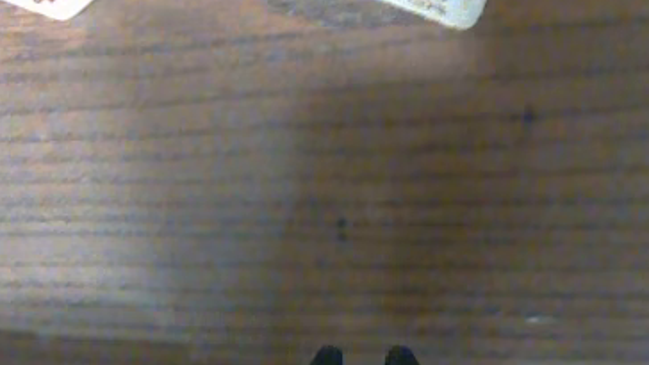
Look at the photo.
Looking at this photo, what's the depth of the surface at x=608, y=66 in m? The depth is 0.095 metres.
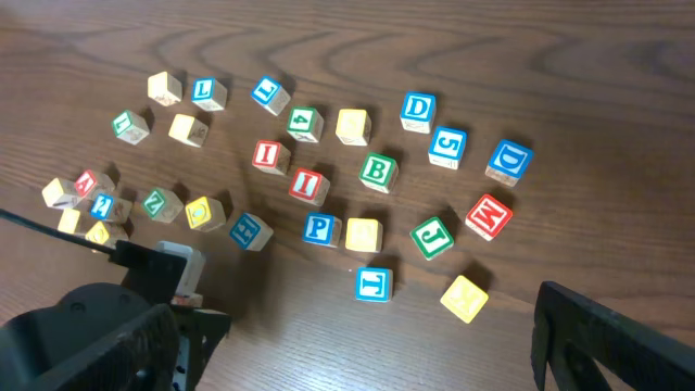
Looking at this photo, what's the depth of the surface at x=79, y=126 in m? The depth is 0.539 metres.
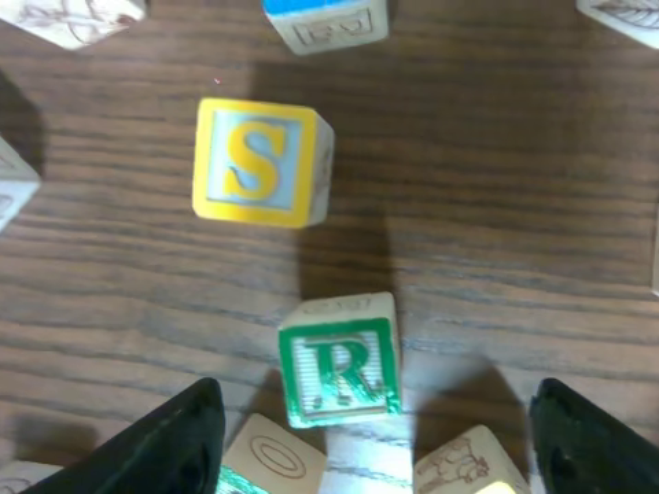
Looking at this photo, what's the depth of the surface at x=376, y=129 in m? The depth is 0.137 metres.
